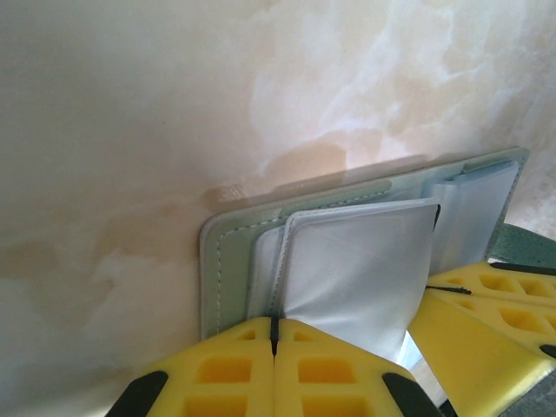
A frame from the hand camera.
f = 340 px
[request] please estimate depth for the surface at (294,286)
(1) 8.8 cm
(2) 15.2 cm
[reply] 1
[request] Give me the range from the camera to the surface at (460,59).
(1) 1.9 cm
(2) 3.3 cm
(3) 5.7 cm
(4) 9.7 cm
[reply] 4
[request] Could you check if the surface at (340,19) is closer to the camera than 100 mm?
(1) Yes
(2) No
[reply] 1
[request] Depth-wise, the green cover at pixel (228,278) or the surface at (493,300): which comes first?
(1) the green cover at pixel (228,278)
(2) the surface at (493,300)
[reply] 1
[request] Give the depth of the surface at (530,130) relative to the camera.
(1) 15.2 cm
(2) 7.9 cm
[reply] 1
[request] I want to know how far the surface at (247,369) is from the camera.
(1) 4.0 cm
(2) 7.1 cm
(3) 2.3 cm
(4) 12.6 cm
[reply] 2
